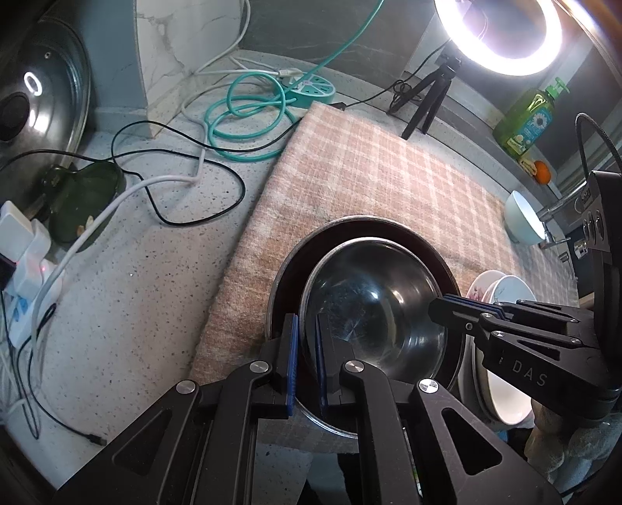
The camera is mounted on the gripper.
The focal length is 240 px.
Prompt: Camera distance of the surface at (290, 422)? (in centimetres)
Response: 16.1 cm.

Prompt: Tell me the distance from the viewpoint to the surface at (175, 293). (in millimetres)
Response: 204 mm.

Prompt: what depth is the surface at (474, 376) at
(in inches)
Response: 6.5 in.

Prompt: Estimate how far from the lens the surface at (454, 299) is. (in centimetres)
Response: 14.4 cm.

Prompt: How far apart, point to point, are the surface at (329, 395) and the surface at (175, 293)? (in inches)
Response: 7.5 in.

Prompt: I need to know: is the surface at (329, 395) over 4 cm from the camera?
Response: Yep.

